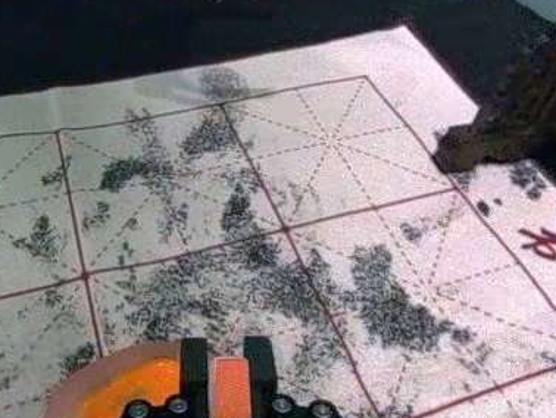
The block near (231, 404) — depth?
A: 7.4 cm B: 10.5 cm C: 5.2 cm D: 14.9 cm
D
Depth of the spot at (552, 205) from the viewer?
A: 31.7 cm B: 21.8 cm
A
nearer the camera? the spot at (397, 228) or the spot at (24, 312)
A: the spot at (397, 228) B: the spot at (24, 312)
B
